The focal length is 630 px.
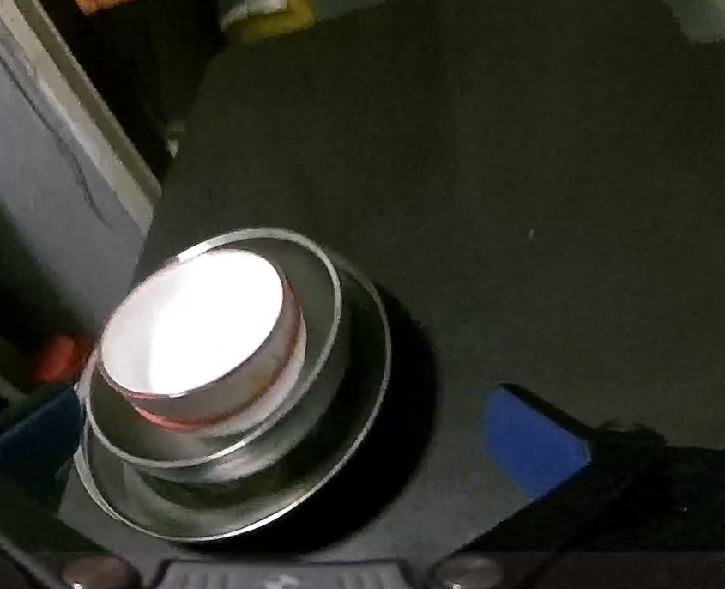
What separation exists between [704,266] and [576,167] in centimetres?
10.3

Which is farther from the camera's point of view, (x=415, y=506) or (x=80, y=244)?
(x=80, y=244)

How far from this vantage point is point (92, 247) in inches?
45.64

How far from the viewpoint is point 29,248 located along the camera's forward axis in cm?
115.1

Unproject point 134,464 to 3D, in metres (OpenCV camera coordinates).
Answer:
(-0.098, 0.077, 0.261)

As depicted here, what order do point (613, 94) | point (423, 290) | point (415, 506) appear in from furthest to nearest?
point (613, 94) → point (423, 290) → point (415, 506)

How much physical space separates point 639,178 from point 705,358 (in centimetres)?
12.1

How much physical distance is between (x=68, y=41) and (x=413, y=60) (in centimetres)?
69.8

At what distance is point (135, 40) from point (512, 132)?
1524 mm

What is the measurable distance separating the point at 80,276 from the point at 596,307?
3.787ft

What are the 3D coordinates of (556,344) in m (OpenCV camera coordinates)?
(0.092, 0.025, 0.293)

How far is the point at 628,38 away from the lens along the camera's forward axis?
1.367 ft

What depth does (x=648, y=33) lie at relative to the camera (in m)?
0.414

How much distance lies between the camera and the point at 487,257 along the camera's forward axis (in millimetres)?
339

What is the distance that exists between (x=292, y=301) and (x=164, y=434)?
3.17 inches

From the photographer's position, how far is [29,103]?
898 millimetres

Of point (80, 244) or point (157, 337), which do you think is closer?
point (157, 337)

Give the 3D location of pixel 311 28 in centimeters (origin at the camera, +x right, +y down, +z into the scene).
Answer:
(-4.6, -25.4, 57.5)

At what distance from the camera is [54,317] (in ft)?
4.336

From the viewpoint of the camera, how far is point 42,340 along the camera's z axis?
130.2cm

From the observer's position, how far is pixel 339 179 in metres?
0.420

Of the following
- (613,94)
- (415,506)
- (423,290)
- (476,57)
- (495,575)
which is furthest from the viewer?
(476,57)

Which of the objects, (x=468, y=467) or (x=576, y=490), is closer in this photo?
(x=576, y=490)
